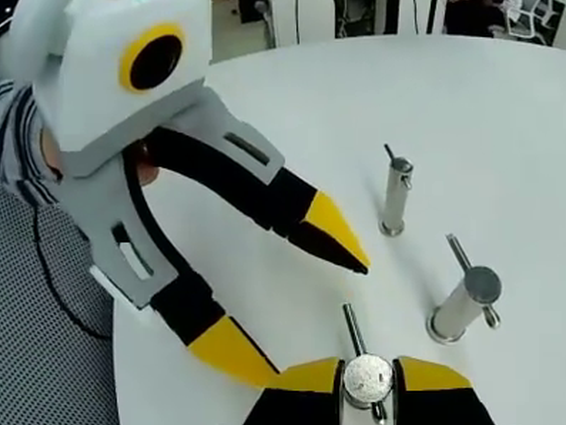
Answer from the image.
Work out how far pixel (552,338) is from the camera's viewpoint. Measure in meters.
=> about 0.127 meters
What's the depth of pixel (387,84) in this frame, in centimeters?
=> about 33.1 centimeters
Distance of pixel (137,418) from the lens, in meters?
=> about 0.153 meters
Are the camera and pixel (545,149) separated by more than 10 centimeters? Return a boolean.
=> true
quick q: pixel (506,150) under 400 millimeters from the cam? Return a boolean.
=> true
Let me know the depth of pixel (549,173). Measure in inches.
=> about 8.3 inches
